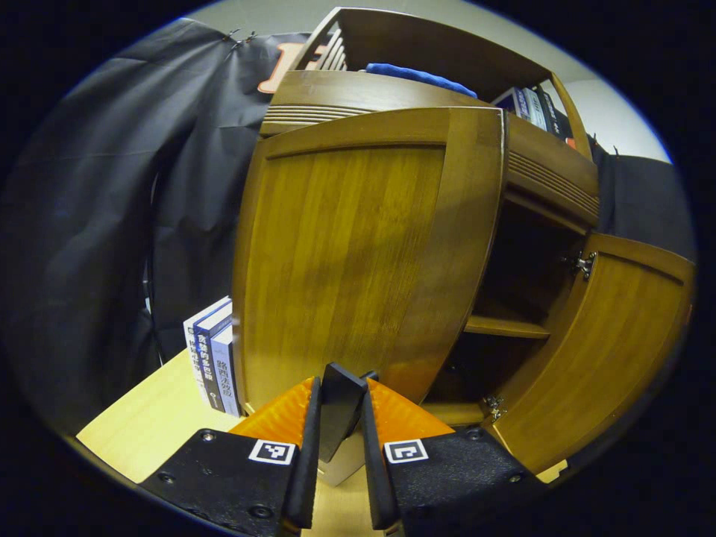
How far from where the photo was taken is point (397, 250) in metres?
0.140

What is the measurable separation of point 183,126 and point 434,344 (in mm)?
737

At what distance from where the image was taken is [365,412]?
3.70 inches

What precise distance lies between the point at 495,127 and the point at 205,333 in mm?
442

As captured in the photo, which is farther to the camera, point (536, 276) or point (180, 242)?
point (180, 242)

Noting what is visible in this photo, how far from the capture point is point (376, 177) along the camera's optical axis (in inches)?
5.70

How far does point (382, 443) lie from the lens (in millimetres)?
68

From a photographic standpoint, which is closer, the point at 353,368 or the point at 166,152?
the point at 353,368

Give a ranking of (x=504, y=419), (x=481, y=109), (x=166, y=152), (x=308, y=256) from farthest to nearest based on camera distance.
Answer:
(x=166, y=152) > (x=504, y=419) > (x=308, y=256) > (x=481, y=109)

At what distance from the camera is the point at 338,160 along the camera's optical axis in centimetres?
16.4

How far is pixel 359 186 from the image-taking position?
0.504 feet

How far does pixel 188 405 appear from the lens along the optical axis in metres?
0.344

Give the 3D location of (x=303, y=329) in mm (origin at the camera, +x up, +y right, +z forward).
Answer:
(-60, -46, 196)

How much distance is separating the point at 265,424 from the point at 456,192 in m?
0.155

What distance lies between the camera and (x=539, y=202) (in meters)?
0.251

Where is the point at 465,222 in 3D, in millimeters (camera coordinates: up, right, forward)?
(26, 54, 109)
